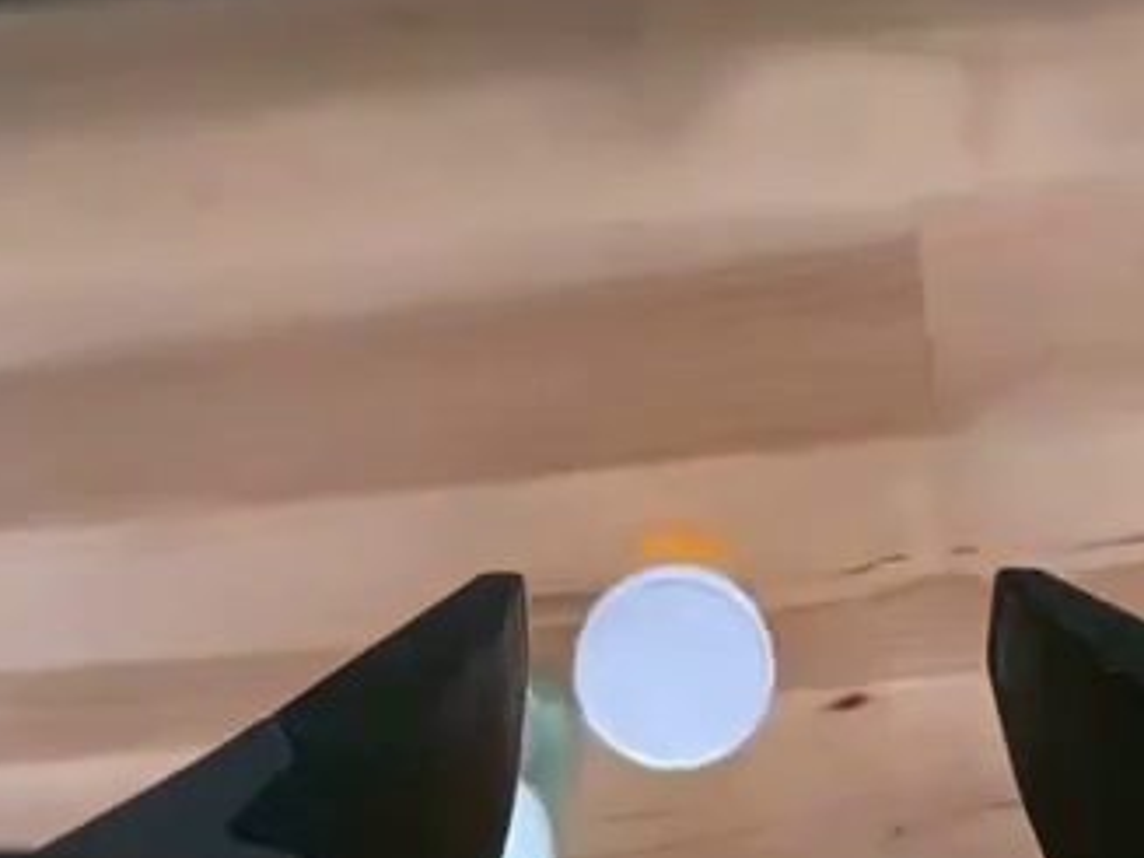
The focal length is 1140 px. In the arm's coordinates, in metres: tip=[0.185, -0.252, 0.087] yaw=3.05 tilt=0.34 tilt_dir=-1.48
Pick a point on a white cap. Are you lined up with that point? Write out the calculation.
White cap: pixel (669, 653)
Spot straight below the gripper: (760, 506)
Gap right in the picture ≈ -0.013 m
Gap up in the picture ≈ -0.013 m
Picture right, in the arm's axes = (cos(yaw), sin(yaw)) = (cos(3.05), sin(3.05)) = (-0.996, 0.091)
Picture up, in the arm's axes = (-sin(yaw), cos(yaw)) = (-0.091, -0.996)
Move = gap right * picture right + gap up * picture up = -0.013 * (-0.996, 0.091) + (-0.013) * (-0.091, -0.996) = (0.014, 0.012) m
Target = tip + move = (0.185, -0.252) + (0.014, 0.012) = (0.199, -0.240) m
Length of the move = sqrt(0.014^2 + 0.012^2) = 0.018 m
Lined up (within 0.02 m)? 0.018 < 0.02, so yes
